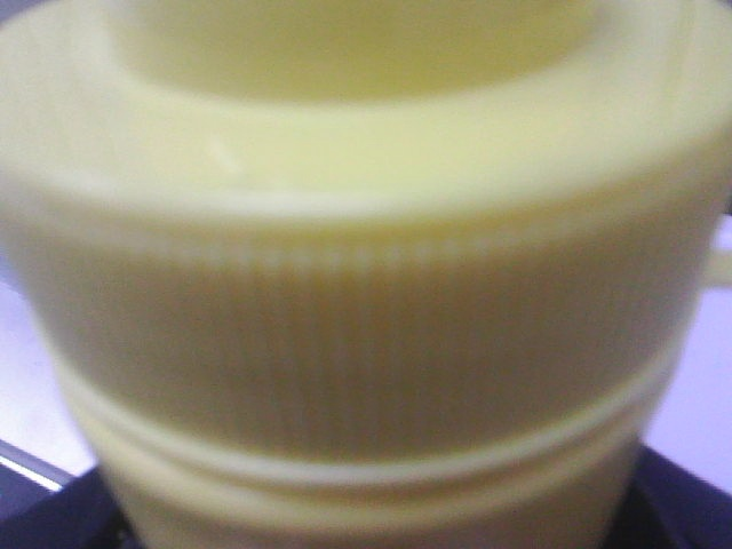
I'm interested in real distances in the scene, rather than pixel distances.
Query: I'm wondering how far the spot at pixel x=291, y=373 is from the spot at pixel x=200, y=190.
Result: about 5.2 centimeters
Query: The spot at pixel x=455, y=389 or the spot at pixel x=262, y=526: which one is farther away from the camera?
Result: the spot at pixel x=455, y=389
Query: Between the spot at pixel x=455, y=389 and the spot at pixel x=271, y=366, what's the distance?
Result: about 3.5 centimeters
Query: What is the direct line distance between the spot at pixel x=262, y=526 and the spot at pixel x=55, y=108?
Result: about 23.0 centimeters
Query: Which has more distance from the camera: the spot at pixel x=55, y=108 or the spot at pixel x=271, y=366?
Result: the spot at pixel x=55, y=108
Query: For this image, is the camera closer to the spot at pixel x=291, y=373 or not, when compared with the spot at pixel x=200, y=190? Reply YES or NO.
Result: YES
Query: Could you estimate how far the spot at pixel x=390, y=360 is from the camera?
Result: about 8.8 centimeters
